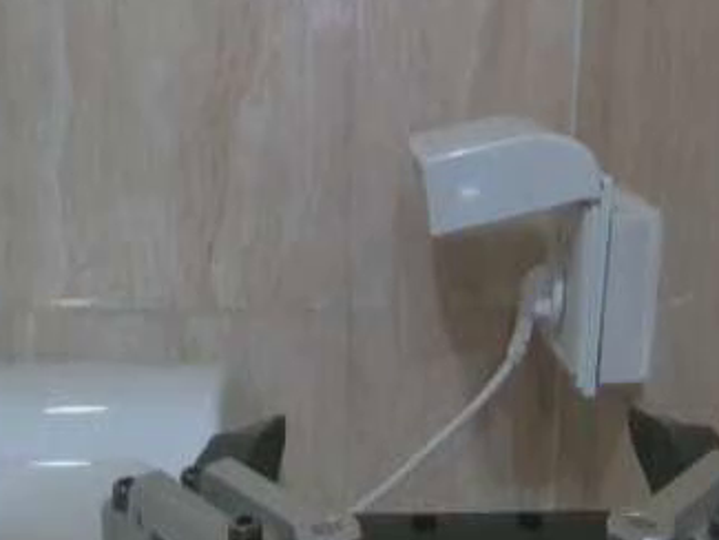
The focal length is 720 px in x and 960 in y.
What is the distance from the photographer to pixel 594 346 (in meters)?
0.384

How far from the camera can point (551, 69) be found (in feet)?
1.530

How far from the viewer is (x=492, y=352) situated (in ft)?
1.688

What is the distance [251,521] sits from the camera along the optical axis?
0.135 m

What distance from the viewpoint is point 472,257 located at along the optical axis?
1.646ft

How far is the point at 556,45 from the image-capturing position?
46.5cm
